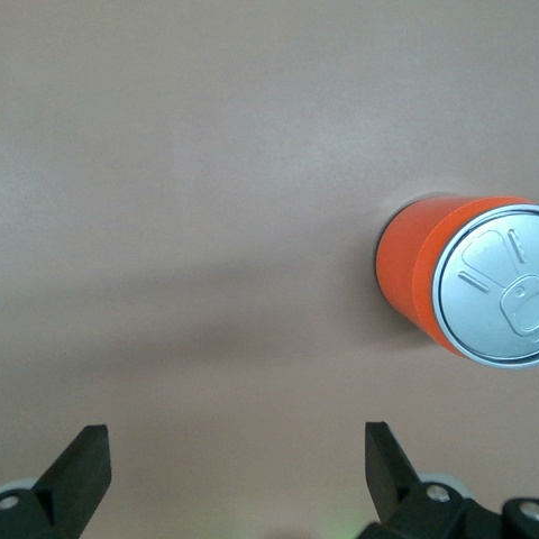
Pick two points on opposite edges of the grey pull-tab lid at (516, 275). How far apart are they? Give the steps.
Physical size ≈ 16.3 cm
Edges: (516, 206), (516, 367)
Size in the image = 367 - 206 = 161 px
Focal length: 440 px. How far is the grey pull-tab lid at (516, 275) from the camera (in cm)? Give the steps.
Depth = focal length * physical size / size in the image = 440 * 16.3 / 161 = 44.5 cm
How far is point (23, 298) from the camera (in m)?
0.635
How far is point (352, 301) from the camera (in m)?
0.631
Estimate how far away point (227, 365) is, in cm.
64.9
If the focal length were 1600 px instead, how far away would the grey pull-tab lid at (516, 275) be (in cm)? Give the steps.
Depth = focal length * physical size / size in the image = 1600 * 16.3 / 161 = 162.0 cm
